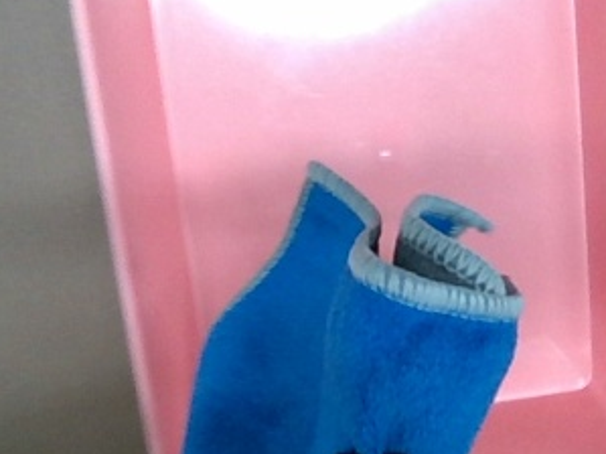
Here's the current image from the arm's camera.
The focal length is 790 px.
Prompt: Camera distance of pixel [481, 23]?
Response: Its depth is about 40.0 cm.

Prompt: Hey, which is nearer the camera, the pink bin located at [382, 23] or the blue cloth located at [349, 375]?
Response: The blue cloth is closer.

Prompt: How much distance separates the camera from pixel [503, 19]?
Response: It's 40.0 cm away.

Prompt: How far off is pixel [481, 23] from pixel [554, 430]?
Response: Close to 22.3 cm.

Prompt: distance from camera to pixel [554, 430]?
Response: I'd say 41.5 cm.

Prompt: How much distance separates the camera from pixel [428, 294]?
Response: Pixel [428, 294] sits about 16.2 cm away.

